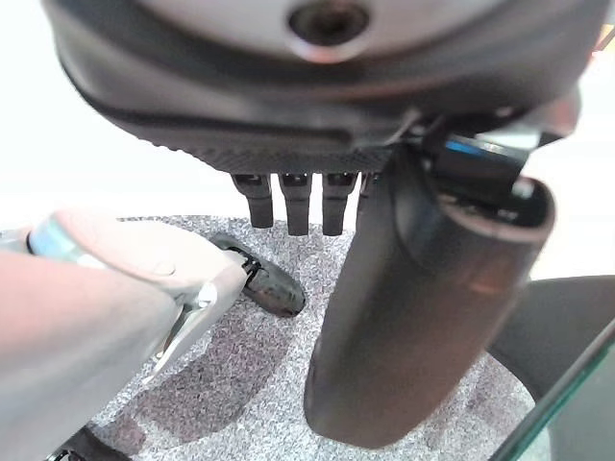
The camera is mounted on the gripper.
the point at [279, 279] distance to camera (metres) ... 0.477
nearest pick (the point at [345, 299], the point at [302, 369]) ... point at [345, 299]
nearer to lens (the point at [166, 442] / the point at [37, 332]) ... point at [37, 332]
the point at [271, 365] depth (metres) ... 0.491
